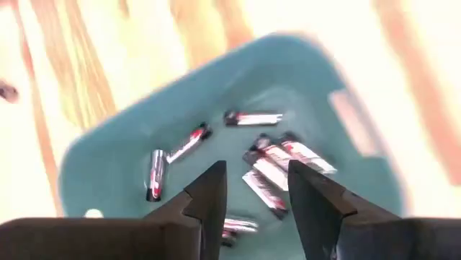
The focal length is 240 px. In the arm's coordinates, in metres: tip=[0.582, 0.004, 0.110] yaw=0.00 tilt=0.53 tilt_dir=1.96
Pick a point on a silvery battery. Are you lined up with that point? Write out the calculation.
Silvery battery: pixel (298, 150)
Going straight down, the gripper lands at: (269, 168)
Error right in the picture ≈ 0.025 m
Error up in the picture ≈ 0.014 m
Picture right, in the arm's axes = (cos(yaw), sin(yaw)) = (cos(0.00), sin(0.00)) = (1.000, 0.000)
Picture up, in the arm's axes = (-sin(yaw), cos(yaw)) = (0.000, 1.000)
Move = error right × picture right + error up × picture up = 0.025 × (1.000, 0.000) + 0.014 × (0.000, 1.000) = (0.025, 0.014) m
Target = tip + move = (0.582, 0.004) + (0.025, 0.014) = (0.607, 0.018) m
Distance to move = √(0.025² + 0.014²) = 0.029 m
Lined up (within 0.02 m)? 0.029 ≥ 0.02, so no
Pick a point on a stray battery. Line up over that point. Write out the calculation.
Stray battery: pixel (202, 132)
Going straight down, the gripper lands at: (269, 168)
Error right in the picture ≈ -0.059 m
Error up in the picture ≈ 0.031 m
Picture right, in the arm's axes = (cos(yaw), sin(yaw)) = (cos(0.00), sin(0.00)) = (1.000, 0.000)
Picture up, in the arm's axes = (-sin(yaw), cos(yaw)) = (0.000, 1.000)
Move = error right × picture right + error up × picture up = -0.059 × (1.000, 0.000) + 0.031 × (0.000, 1.000) = (-0.059, 0.031) m
Target = tip + move = (0.582, 0.004) + (-0.059, 0.031) = (0.523, 0.035) m
Distance to move = √((-0.059)² + 0.031²) = 0.067 m
Lined up to begin with (within 0.02 m)? 0.067 ≥ 0.02, so no
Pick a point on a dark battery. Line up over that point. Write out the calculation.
Dark battery: pixel (159, 155)
Going straight down, the gripper lands at: (269, 168)
Error right in the picture ≈ -0.101 m
Error up in the picture ≈ 0.010 m
Picture right, in the arm's axes = (cos(yaw), sin(yaw)) = (cos(0.00), sin(0.00)) = (1.000, 0.000)
Picture up, in the arm's axes = (-sin(yaw), cos(yaw)) = (0.000, 1.000)
Move = error right × picture right + error up × picture up = -0.101 × (1.000, 0.000) + 0.010 × (0.000, 1.000) = (-0.101, 0.010) m
Target = tip + move = (0.582, 0.004) + (-0.101, 0.010) = (0.481, 0.014) m
Distance to move = √((-0.101)² + 0.010²) = 0.101 m
Lined up to begin with (within 0.02 m)? 0.101 ≥ 0.02, so no
